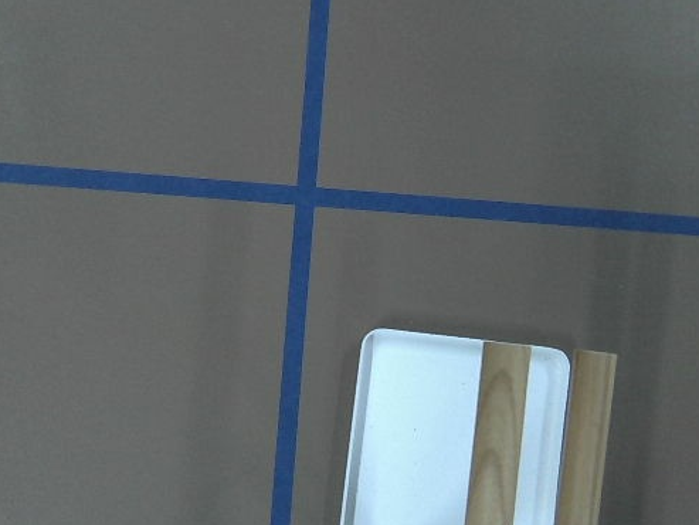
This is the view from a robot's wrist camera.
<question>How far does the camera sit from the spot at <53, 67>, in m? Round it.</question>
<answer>0.34 metres</answer>
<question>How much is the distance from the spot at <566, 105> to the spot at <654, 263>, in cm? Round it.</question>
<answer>9 centimetres</answer>
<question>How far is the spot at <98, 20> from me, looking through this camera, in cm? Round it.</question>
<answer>35 centimetres</answer>
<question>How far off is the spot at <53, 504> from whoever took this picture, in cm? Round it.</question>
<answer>32 centimetres</answer>
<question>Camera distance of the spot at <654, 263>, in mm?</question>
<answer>350 millimetres</answer>
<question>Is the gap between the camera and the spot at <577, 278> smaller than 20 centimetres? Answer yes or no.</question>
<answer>No</answer>
